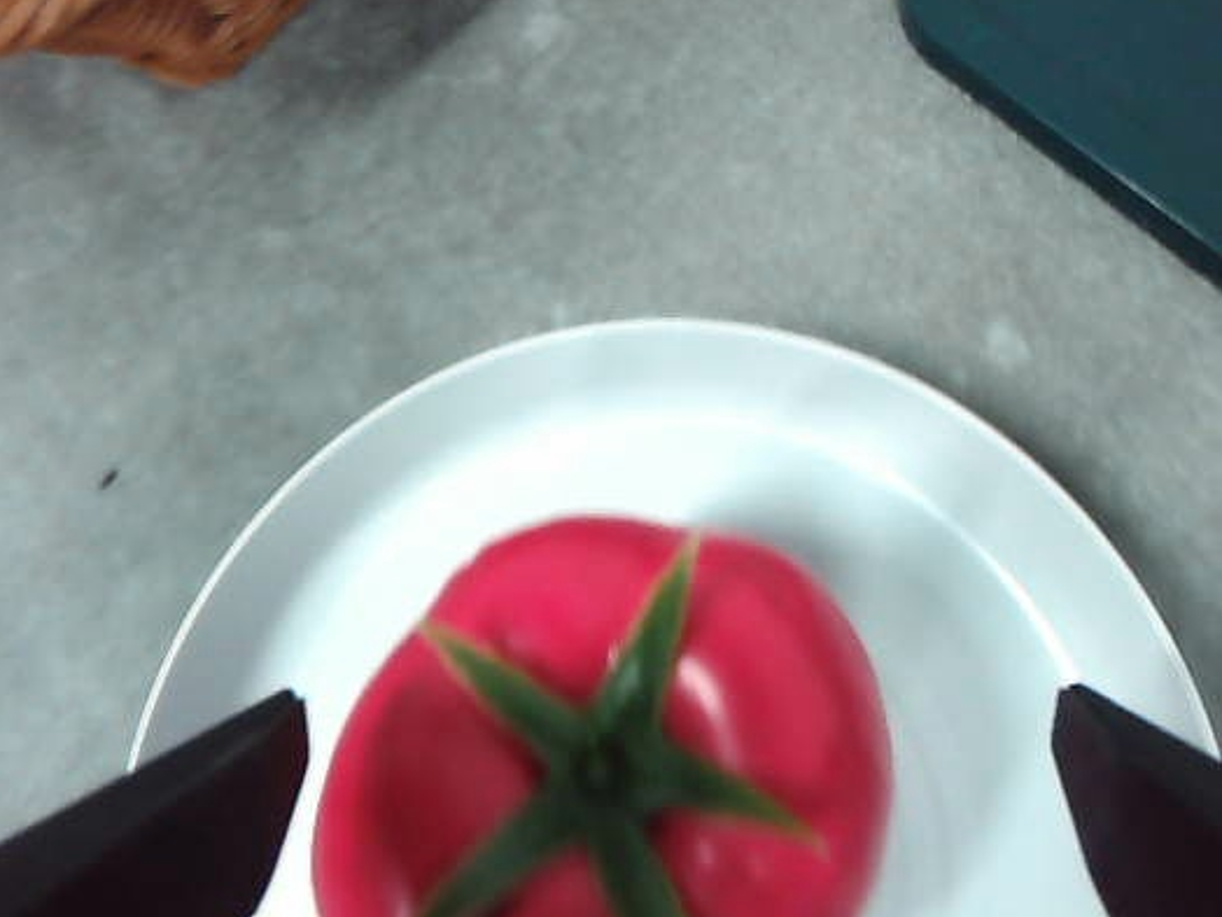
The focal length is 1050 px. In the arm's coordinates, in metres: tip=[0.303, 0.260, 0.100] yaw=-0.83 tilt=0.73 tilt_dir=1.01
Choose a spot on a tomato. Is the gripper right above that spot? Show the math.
Tomato: pixel (607, 789)
Going straight down, the gripper lands at: (707, 729)
Offset right in the picture ≈ -0.012 m
Offset up in the picture ≈ -0.007 m
Picture right, in the arm's axes = (cos(yaw), sin(yaw)) = (cos(-0.83), sin(-0.83)) = (0.675, -0.738)
Picture up, in the arm's axes = (-sin(yaw), cos(yaw)) = (0.738, 0.675)
Move = offset right × picture right + offset up × picture up = -0.012 × (0.675, -0.738) + (-0.007) × (0.738, 0.675) = (-0.013, 0.004) m
Target = tip + move = (0.303, 0.260) + (-0.013, 0.004) = (0.290, 0.264) m
Distance to move = √((-0.013)² + 0.004²) = 0.014 m
Lined up (within 0.02 m)? 0.014 < 0.02, so yes
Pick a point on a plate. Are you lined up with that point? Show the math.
Plate: pixel (922, 516)
Going straight down, the gripper lands at: (707, 729)
Offset right in the picture ≈ 0.029 m
Offset up in the picture ≈ 0.042 m
Picture right, in the arm's axes = (cos(yaw), sin(yaw)) = (cos(-0.83), sin(-0.83)) = (0.675, -0.738)
Picture up, in the arm's axes = (-sin(yaw), cos(yaw)) = (0.738, 0.675)
Move = offset right × picture right + offset up × picture up = 0.029 × (0.675, -0.738) + 0.042 × (0.738, 0.675) = (0.051, 0.007) m
Target = tip + move = (0.303, 0.260) + (0.051, 0.007) = (0.354, 0.267) m
Distance to move = √(0.051² + 0.007²) = 0.051 m
Lined up (within 0.02 m)? 0.051 ≥ 0.02, so no
